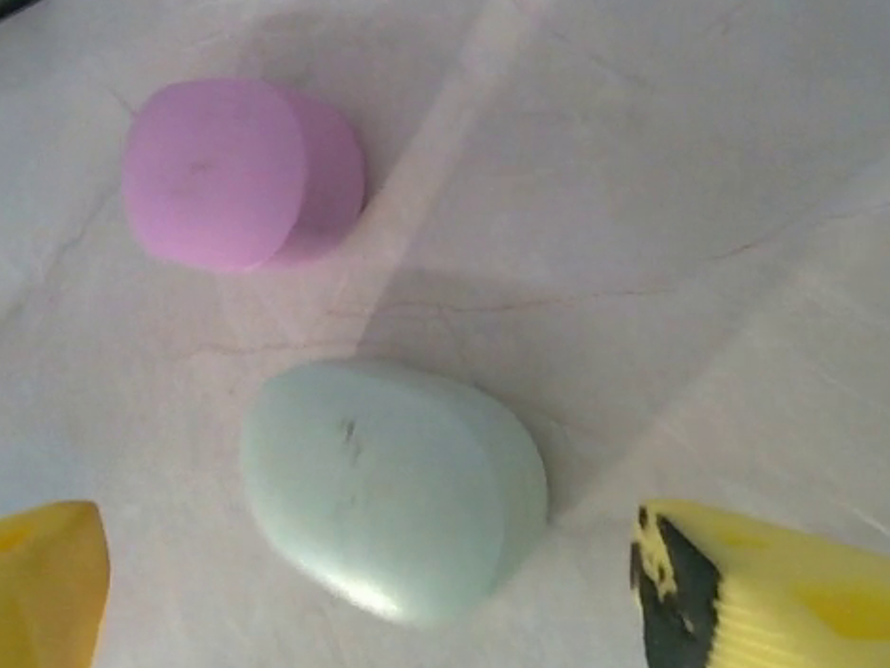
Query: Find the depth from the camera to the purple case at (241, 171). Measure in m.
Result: I'd estimate 0.151 m.
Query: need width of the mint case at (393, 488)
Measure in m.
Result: About 0.043 m, judging by the image.
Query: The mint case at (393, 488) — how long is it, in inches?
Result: close to 2.4 in
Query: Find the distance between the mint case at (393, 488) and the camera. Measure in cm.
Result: Estimated at 12.7 cm.
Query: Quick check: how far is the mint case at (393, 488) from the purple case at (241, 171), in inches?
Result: About 2.7 in apart.
